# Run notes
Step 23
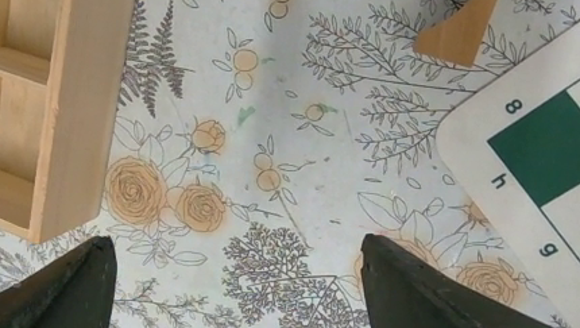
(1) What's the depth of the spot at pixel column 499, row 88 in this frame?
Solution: about 0.26 metres
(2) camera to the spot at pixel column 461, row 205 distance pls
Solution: about 0.28 metres
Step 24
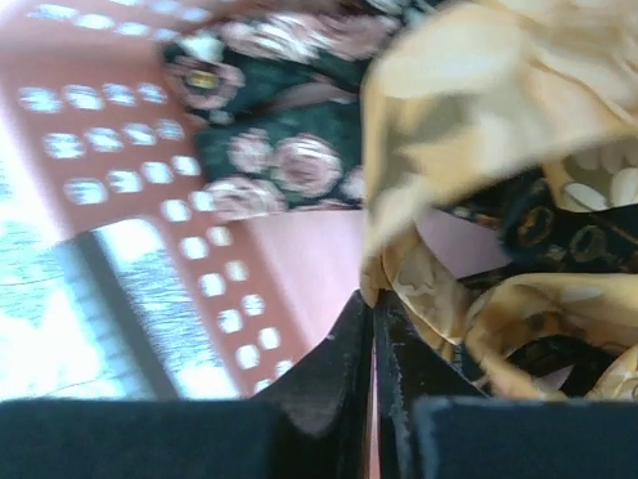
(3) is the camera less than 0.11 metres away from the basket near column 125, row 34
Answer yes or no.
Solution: no
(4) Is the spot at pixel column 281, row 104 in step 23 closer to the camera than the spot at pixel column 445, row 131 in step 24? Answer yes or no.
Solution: no
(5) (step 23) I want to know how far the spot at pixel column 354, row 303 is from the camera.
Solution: about 0.30 metres
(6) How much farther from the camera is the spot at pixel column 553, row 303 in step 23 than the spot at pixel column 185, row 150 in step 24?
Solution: 0.06 metres
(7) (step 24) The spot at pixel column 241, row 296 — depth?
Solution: about 0.22 metres
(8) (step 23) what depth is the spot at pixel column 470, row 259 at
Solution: about 0.28 metres
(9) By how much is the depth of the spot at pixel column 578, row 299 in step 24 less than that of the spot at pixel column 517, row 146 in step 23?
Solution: 0.11 metres
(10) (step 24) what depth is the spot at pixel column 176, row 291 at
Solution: about 0.19 metres
